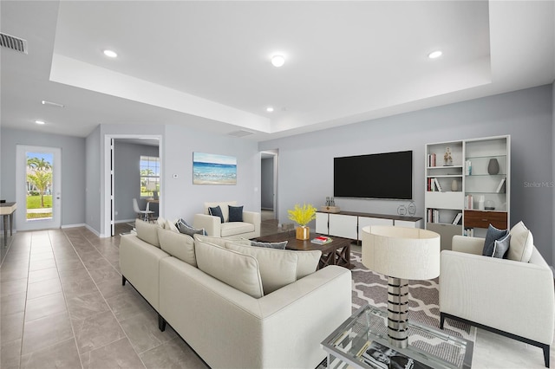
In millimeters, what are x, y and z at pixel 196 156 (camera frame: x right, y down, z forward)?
(-1944, -676, 6023)

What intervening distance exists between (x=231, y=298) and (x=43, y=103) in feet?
16.3

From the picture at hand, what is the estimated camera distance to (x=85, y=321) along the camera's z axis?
2189 millimetres

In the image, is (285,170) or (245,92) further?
(285,170)

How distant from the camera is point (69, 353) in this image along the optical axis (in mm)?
1790

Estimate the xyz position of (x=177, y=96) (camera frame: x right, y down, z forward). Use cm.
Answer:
(-178, -156, 446)

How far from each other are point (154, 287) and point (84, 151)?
22.9 feet

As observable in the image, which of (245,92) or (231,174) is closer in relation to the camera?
(245,92)

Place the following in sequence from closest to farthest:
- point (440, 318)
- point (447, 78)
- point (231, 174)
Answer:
point (440, 318)
point (447, 78)
point (231, 174)

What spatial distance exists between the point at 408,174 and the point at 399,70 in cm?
191

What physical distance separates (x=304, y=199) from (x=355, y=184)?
1464mm

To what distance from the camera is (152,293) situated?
2.18 metres

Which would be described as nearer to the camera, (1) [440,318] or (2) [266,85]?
(1) [440,318]

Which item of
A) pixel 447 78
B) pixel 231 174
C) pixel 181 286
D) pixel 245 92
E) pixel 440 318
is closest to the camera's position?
pixel 181 286

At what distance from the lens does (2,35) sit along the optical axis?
7.45ft

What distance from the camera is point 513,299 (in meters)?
1.78

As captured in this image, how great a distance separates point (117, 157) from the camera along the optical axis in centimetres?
761

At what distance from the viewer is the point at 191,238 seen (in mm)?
1981

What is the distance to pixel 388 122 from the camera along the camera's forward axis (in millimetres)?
4922

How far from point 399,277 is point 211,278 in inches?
44.0

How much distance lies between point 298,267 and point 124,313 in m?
1.80

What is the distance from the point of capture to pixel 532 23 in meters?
2.17

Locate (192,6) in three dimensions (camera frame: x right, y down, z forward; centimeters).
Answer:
(-78, -164, 231)
